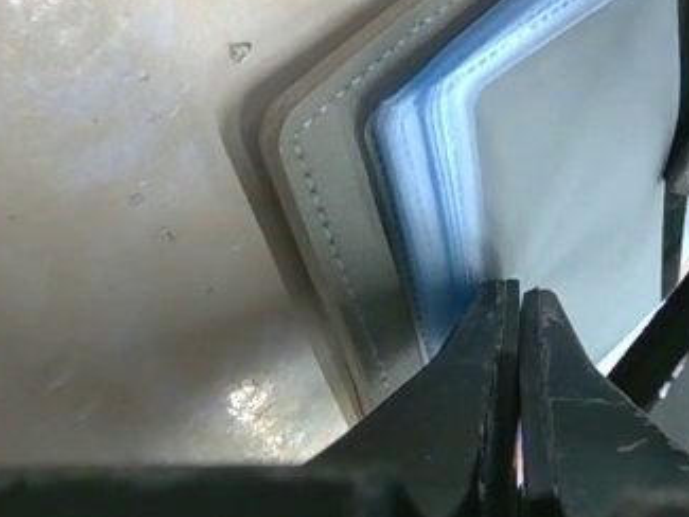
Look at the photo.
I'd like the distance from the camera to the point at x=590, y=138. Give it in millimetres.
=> 148 millimetres
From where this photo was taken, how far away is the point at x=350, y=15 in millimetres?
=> 116 millimetres
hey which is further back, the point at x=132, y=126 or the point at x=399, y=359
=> the point at x=399, y=359
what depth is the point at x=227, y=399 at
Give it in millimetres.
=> 128 millimetres
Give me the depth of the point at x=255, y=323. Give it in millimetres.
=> 126 millimetres
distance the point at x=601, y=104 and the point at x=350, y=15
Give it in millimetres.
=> 51 millimetres
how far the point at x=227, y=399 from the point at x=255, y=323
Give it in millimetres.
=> 11 millimetres
